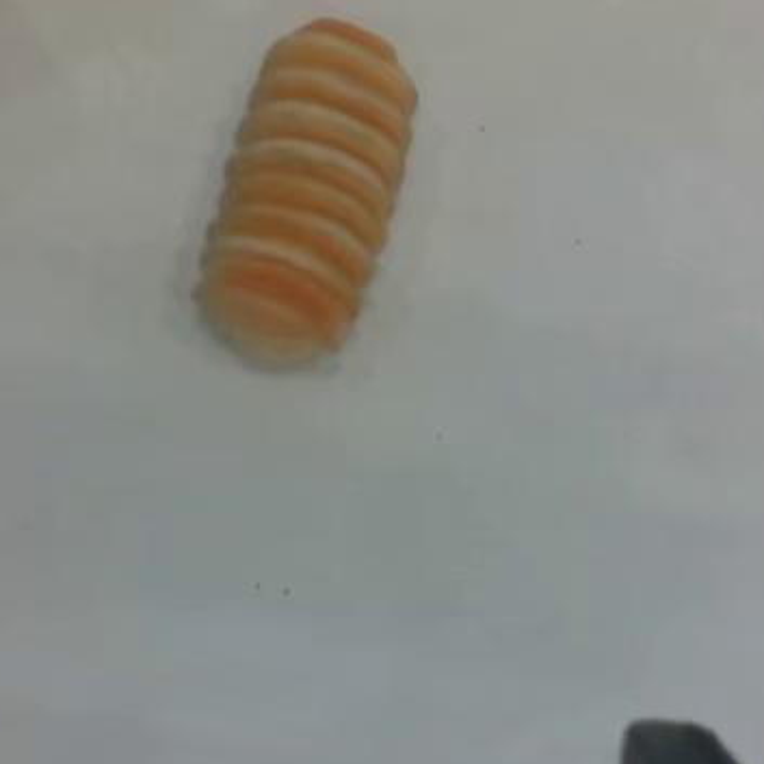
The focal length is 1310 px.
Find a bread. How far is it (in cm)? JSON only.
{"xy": [308, 193], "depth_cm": 46.6}
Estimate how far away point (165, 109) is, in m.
0.534
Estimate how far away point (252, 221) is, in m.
0.464
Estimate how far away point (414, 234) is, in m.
0.518
